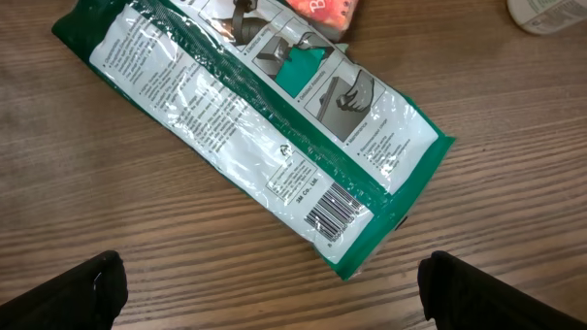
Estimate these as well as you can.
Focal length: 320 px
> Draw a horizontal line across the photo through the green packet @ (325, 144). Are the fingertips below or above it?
Below.
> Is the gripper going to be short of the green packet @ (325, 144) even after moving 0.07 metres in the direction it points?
Yes.
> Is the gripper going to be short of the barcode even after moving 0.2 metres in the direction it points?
No.
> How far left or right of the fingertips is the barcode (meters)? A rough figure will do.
0.04 metres right.
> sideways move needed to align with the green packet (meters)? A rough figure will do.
0.03 metres right.
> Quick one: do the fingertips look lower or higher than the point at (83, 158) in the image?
Lower.
